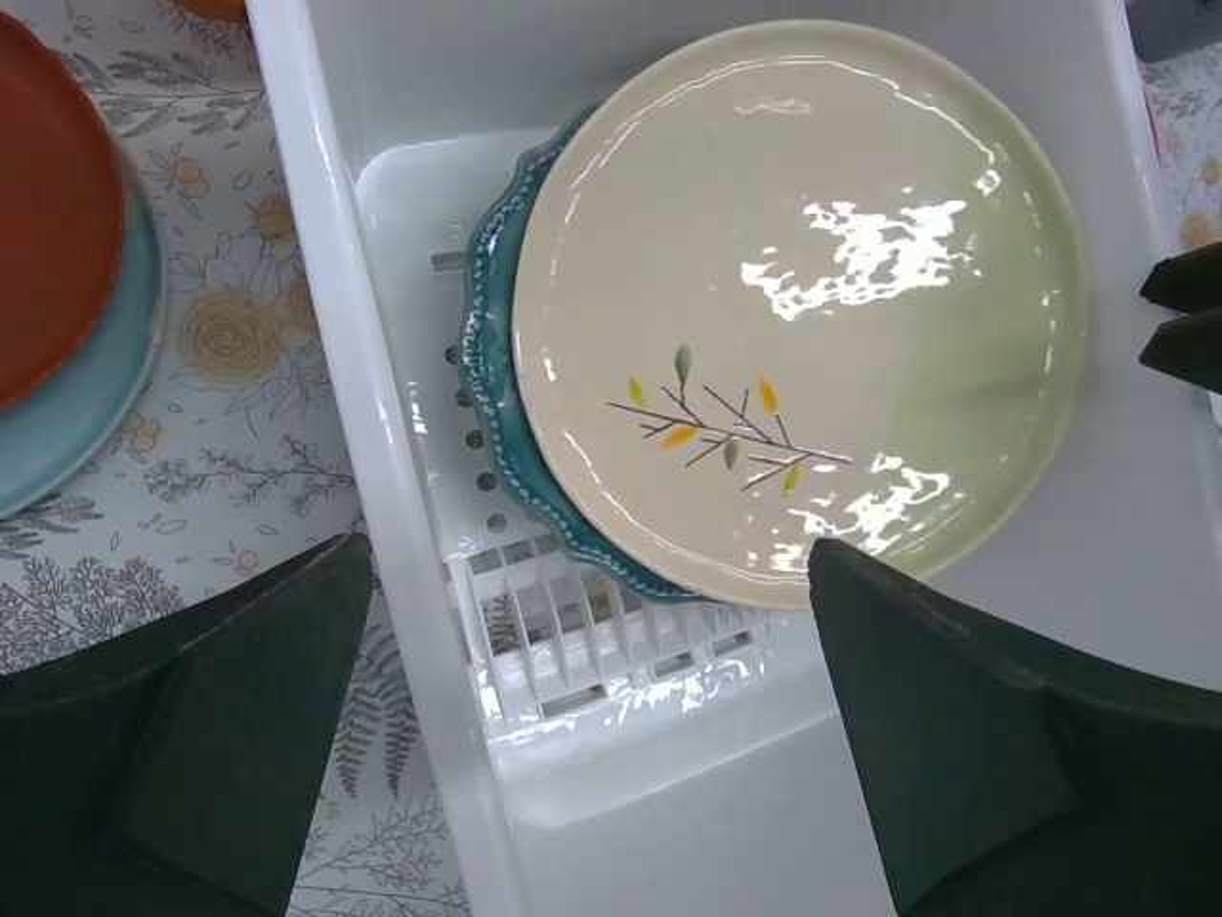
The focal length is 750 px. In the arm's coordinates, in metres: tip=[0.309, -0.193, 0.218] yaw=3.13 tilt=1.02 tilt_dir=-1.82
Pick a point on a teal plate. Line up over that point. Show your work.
Teal plate: at (485, 367)
Going straight down, the gripper lands at: (443, 547)
Offset right in the image ≈ 0.002 m
Offset up in the image ≈ 0.063 m
Image right, in the arm's axes = (cos(yaw), sin(yaw)) = (cos(3.13), sin(3.13)) = (-1.000, 0.012)
Image up, in the arm's axes = (-sin(yaw), cos(yaw)) = (-0.012, -1.000)
Move = offset right · image right + offset up · image up = 0.002 · (-1.000, 0.012) + 0.063 · (-0.012, -1.000) = (-0.003, -0.063) m
Target = tip + move = (0.309, -0.193) + (-0.003, -0.063) = (0.306, -0.256) m
Length of the move = √((-0.003)² + (-0.063)²) = 0.063 m
Lined up to begin with (within 0.02 m)? 0.063 ≥ 0.02, so no
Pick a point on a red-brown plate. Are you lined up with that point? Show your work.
Red-brown plate: at (62, 186)
Going straight down, the gripper lands at: (443, 547)
Offset right in the image ≈ -0.148 m
Offset up in the image ≈ 0.135 m
Image right, in the arm's axes = (cos(yaw), sin(yaw)) = (cos(3.13), sin(3.13)) = (-1.000, 0.012)
Image up, in the arm's axes = (-sin(yaw), cos(yaw)) = (-0.012, -1.000)
Move = offset right · image right + offset up · image up = -0.148 · (-1.000, 0.012) + 0.135 · (-0.012, -1.000) = (0.146, -0.137) m
Target = tip + move = (0.309, -0.193) + (0.146, -0.137) = (0.455, -0.330) m
Length of the move = √(0.146² + (-0.137)²) = 0.200 m
Lined up (within 0.02 m)? 0.200 ≥ 0.02, so no
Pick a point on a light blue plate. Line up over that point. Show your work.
Light blue plate: at (58, 425)
Going straight down, the gripper lands at: (443, 547)
Offset right in the image ≈ -0.146 m
Offset up in the image ≈ 0.045 m
Image right, in the arm's axes = (cos(yaw), sin(yaw)) = (cos(3.13), sin(3.13)) = (-1.000, 0.012)
Image up, in the arm's axes = (-sin(yaw), cos(yaw)) = (-0.012, -1.000)
Move = offset right · image right + offset up · image up = -0.146 · (-1.000, 0.012) + 0.045 · (-0.012, -1.000) = (0.145, -0.047) m
Target = tip + move = (0.309, -0.193) + (0.145, -0.047) = (0.454, -0.240) m
Length of the move = √(0.145² + (-0.047)²) = 0.152 m
Lined up to begin with (within 0.02 m)? 0.152 ≥ 0.02, so no
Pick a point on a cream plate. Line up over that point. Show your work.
Cream plate: at (804, 306)
Going straight down, the gripper lands at: (443, 547)
Offset right in the image ≈ 0.112 m
Offset up in the image ≈ 0.087 m
Image right, in the arm's axes = (cos(yaw), sin(yaw)) = (cos(3.13), sin(3.13)) = (-1.000, 0.012)
Image up, in the arm's axes = (-sin(yaw), cos(yaw)) = (-0.012, -1.000)
Move = offset right · image right + offset up · image up = 0.112 · (-1.000, 0.012) + 0.087 · (-0.012, -1.000) = (-0.113, -0.086) m
Target = tip + move = (0.309, -0.193) + (-0.113, -0.086) = (0.196, -0.279) m
Length of the move = √((-0.113)² + (-0.086)²) = 0.142 m
Lined up to begin with (within 0.02 m)? 0.142 ≥ 0.02, so no
